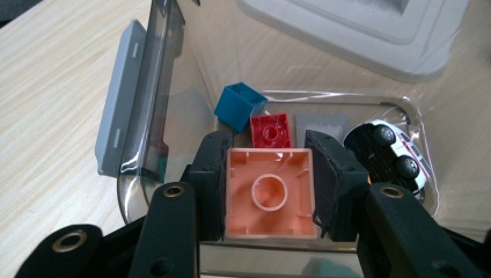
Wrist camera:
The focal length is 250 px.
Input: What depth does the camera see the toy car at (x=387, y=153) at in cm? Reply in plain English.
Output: In this image, the depth of the toy car at (x=387, y=153) is roughly 19.0 centimeters.
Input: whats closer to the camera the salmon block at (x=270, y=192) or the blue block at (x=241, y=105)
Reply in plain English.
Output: Between the salmon block at (x=270, y=192) and the blue block at (x=241, y=105), the lens is nearest to the salmon block.
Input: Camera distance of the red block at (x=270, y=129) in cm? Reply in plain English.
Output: The range from the camera to the red block at (x=270, y=129) is 21.1 centimeters.
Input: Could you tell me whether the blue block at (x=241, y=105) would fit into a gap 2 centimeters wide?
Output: No.
